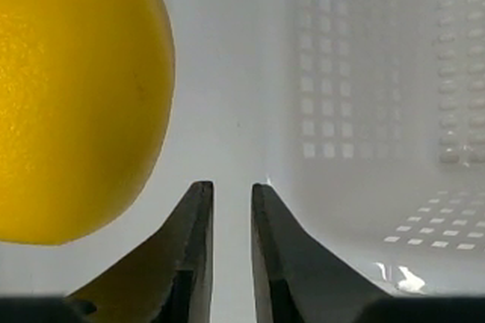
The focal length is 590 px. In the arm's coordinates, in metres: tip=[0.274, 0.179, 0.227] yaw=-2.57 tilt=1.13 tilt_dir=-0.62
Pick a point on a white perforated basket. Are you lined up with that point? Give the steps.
White perforated basket: pixel (423, 156)
Going straight down, the gripper lands at: (468, 195)
Error right in the image ≈ -0.030 m
Error up in the image ≈ 0.022 m
Image right, in the arm's axes = (cos(yaw), sin(yaw)) = (cos(-2.57), sin(-2.57)) = (-0.841, -0.541)
Image up, in the arm's axes = (-sin(yaw), cos(yaw)) = (0.541, -0.841)
Move = error right · image right + error up · image up = -0.030 · (-0.841, -0.541) + 0.022 · (0.541, -0.841) = (0.037, -0.002) m
Target = tip + move = (0.274, 0.179) + (0.037, -0.002) = (0.311, 0.177) m
Length of the move = √(0.037² + (-0.002)²) = 0.037 m
Lined up (within 0.02 m)? 0.037 ≥ 0.02, so no
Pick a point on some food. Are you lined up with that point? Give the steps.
Food: pixel (27, 73)
Going straight down, the gripper lands at: (468, 195)
Error right in the image ≈ -0.008 m
Error up in the image ≈ 0.024 m
Image right, in the arm's axes = (cos(yaw), sin(yaw)) = (cos(-2.57), sin(-2.57)) = (-0.841, -0.541)
Image up, in the arm's axes = (-sin(yaw), cos(yaw)) = (0.541, -0.841)
Move = error right · image right + error up · image up = -0.008 · (-0.841, -0.541) + 0.024 · (0.541, -0.841) = (0.020, -0.016) m
Target = tip + move = (0.274, 0.179) + (0.020, -0.016) = (0.294, 0.163) m
Length of the move = √(0.020² + (-0.016)²) = 0.026 m
Lined up (within 0.02 m)? 0.026 ≥ 0.02, so no
